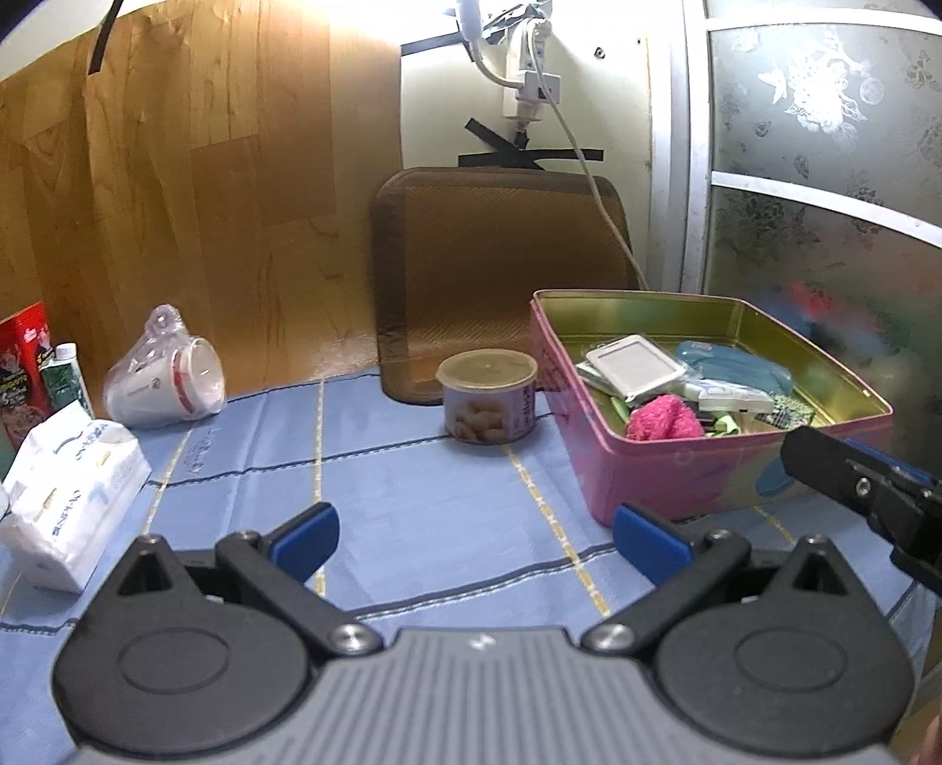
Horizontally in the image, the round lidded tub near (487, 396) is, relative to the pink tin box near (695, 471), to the left.
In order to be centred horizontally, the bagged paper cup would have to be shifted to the right.
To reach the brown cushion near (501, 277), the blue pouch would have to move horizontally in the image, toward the left.
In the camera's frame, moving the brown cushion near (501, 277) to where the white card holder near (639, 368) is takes 130 mm right, 132 mm down and 147 mm back.
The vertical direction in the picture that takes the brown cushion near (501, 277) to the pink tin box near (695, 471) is down.
